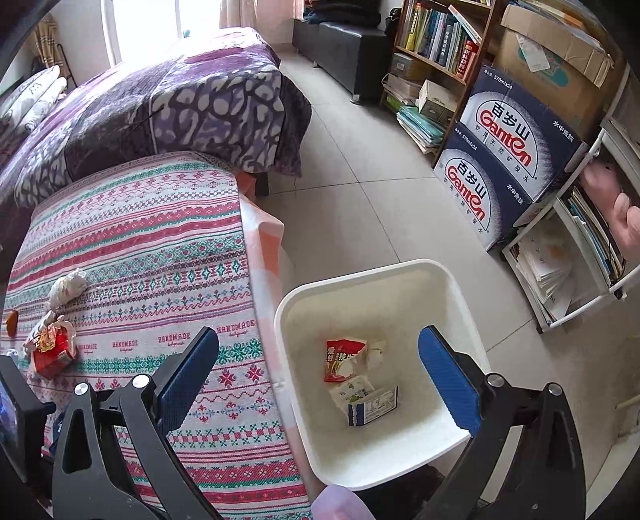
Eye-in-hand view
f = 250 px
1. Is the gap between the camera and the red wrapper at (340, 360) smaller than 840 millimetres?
yep
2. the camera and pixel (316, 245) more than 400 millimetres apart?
yep
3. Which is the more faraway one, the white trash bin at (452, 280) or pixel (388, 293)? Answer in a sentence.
Given the white trash bin at (452, 280) and pixel (388, 293), the farther one from the lens is pixel (388, 293).
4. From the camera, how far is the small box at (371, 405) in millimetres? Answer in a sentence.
The distance from the camera to the small box at (371, 405) is 374 millimetres.
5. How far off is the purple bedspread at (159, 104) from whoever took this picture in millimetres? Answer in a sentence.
The depth of the purple bedspread at (159, 104) is 341 millimetres.
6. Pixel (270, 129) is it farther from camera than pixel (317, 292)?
yep
